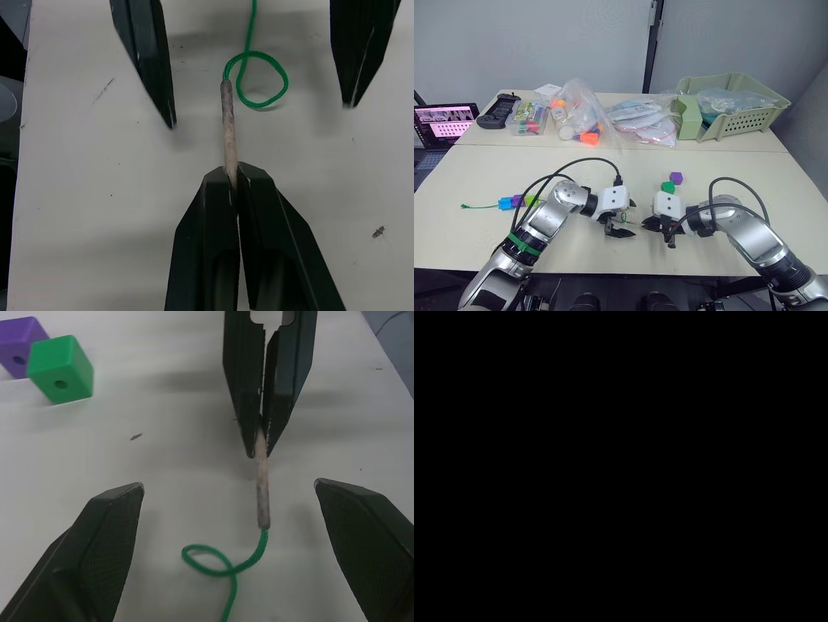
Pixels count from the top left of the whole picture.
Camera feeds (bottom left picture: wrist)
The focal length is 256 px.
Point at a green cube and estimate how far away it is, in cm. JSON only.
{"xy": [61, 368], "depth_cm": 15.1}
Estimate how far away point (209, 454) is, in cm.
13.9
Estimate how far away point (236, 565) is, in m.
0.11
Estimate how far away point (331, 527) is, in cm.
8.8
